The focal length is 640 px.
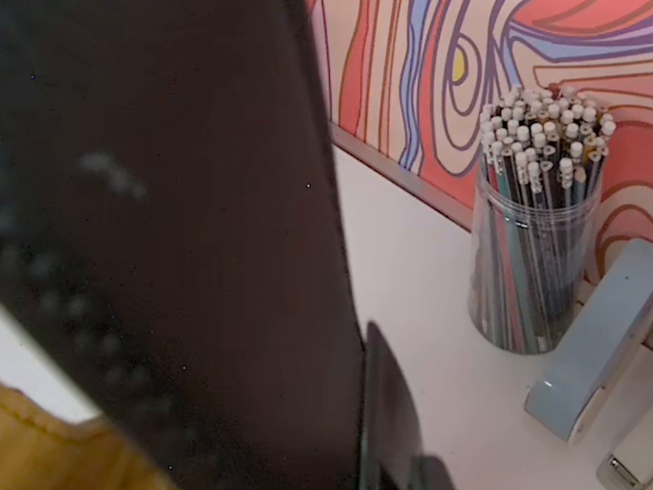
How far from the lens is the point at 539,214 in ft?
1.36

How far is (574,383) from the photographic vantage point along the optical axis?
1.471 feet

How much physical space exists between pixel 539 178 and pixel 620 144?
4.89 inches

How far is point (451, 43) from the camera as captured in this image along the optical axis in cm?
54.2

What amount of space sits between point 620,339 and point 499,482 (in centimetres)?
12.5

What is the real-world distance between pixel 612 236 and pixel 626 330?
9.8 centimetres

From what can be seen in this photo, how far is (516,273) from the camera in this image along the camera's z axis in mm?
465

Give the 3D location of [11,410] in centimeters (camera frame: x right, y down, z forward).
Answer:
(-5.5, 2.6, 12.3)

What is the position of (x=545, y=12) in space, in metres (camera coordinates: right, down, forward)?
(0.167, -0.164, 0.458)

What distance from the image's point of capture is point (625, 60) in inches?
17.06

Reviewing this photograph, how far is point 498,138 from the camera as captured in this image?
1.327 ft

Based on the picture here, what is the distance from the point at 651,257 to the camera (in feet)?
1.57

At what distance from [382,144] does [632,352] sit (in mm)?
314

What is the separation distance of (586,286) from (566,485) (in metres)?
0.16

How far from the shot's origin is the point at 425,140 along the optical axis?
63.3 centimetres

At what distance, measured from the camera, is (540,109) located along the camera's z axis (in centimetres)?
40.2

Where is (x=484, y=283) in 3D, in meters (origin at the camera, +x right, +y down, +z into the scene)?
(0.123, 0.025, 0.501)

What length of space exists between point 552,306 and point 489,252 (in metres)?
0.06
